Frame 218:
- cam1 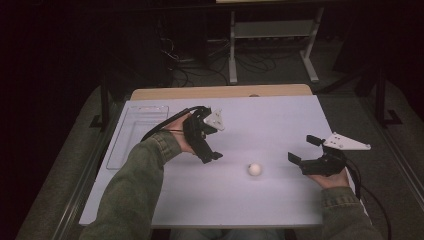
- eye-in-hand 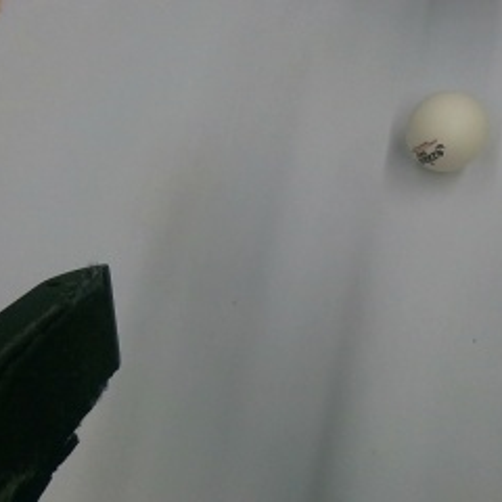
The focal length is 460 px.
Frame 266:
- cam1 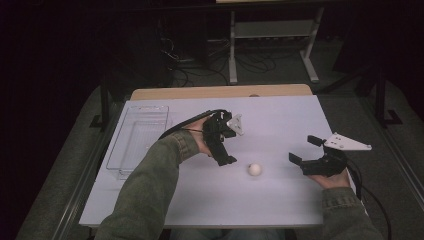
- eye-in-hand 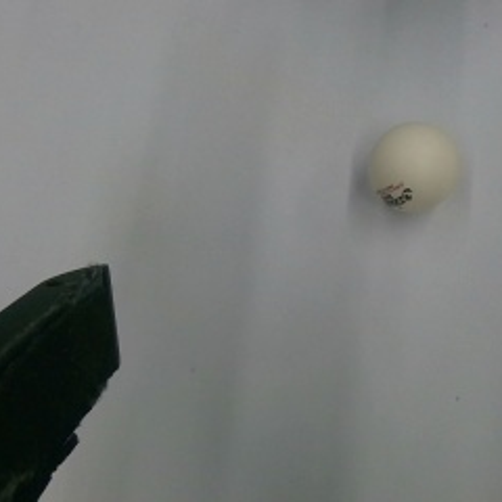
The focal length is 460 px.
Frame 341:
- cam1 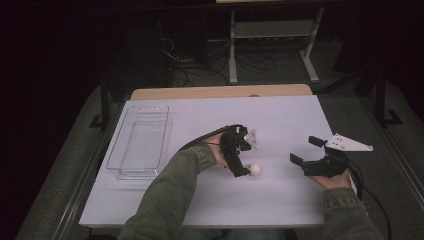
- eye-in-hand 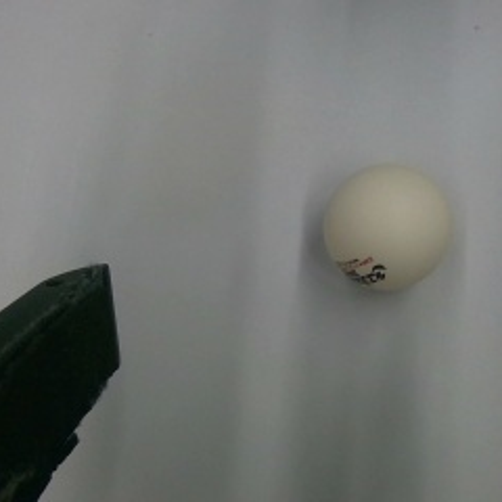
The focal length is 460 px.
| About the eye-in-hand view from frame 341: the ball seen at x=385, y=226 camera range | 0.130 m |
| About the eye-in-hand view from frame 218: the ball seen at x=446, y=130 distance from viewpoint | 0.216 m |
